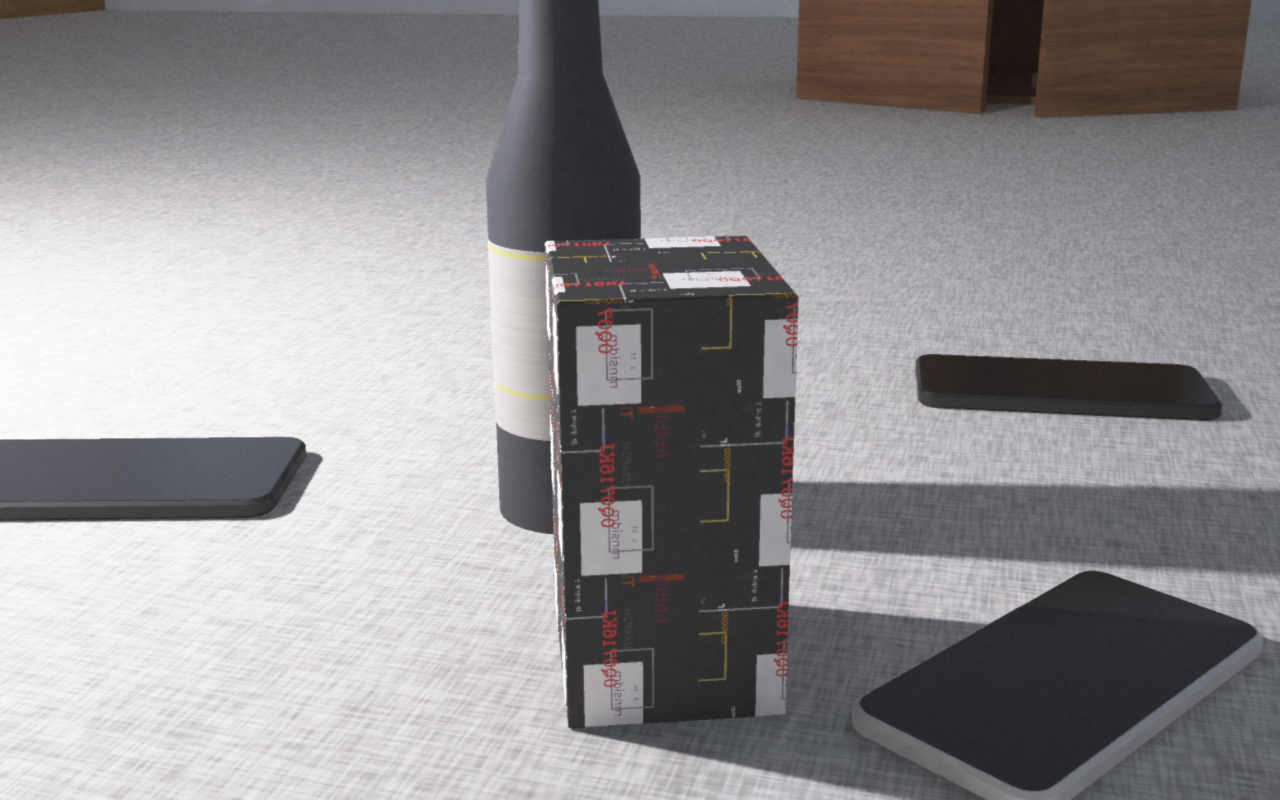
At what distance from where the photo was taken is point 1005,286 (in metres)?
0.92

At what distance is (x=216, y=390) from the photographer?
72.4cm

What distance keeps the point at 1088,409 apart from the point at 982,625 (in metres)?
0.24

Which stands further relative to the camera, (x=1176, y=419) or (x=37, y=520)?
(x=1176, y=419)

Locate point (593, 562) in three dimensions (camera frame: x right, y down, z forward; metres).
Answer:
(-0.013, 0.047, 0.398)

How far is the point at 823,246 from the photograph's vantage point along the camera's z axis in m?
1.04

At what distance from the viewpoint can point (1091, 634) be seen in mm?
452

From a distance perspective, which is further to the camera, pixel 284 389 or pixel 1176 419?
pixel 284 389

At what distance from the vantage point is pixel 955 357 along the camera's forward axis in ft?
2.44

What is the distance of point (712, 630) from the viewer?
1.341ft

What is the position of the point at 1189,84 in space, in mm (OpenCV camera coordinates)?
(704, -404, 1759)

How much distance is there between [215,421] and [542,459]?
0.725 feet

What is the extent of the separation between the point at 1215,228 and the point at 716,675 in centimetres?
83.9

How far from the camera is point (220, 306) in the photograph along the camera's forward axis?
0.89 meters

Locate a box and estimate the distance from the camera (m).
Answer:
[671, 477], 0.392 m

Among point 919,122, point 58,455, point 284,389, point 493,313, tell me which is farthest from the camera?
point 919,122

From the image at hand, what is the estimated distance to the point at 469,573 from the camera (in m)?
0.52

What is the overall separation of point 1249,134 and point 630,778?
1.45 m
